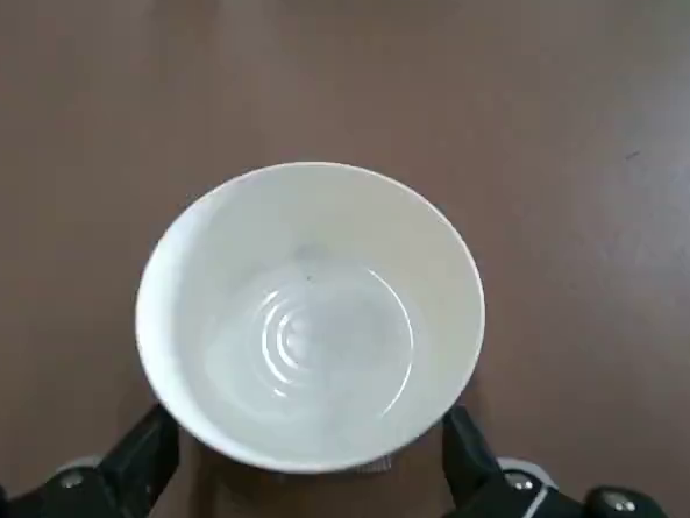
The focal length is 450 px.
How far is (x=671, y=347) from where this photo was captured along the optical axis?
7.79 inches

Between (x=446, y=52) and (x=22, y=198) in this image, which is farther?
(x=446, y=52)

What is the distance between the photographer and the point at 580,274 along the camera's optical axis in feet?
0.706

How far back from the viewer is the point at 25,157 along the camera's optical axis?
23.6 centimetres

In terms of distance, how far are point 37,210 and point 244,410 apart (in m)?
0.155

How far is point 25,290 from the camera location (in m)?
0.197

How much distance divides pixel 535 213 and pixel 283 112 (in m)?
0.150

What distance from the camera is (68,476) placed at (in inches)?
3.72

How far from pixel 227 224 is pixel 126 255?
0.076 m

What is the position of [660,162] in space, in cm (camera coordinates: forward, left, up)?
(25.5, -17.7, 5.4)

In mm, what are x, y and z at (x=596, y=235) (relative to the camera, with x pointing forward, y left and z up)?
(227, -126, 12)

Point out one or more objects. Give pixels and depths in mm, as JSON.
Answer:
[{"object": "white bowl", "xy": [310, 318], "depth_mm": 174}]

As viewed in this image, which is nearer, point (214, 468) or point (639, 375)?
point (214, 468)

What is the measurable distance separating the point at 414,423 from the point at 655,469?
0.107m

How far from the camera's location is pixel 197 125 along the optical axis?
25.4cm

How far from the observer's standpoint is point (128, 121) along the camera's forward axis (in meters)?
0.252

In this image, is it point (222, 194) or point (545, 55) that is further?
point (545, 55)

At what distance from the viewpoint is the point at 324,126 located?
0.257 metres
